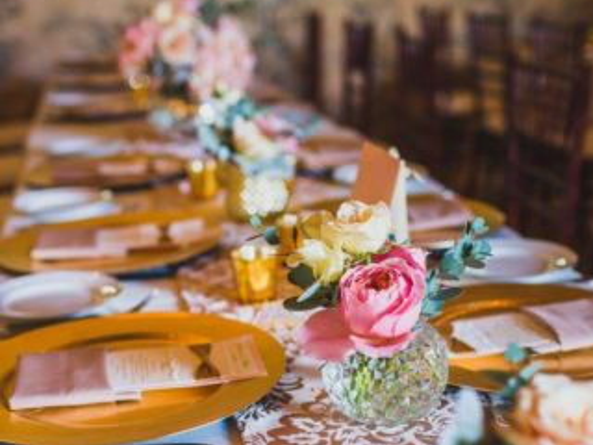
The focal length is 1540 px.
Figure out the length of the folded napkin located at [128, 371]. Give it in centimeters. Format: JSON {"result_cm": 21}
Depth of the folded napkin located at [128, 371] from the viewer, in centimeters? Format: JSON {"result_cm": 132}
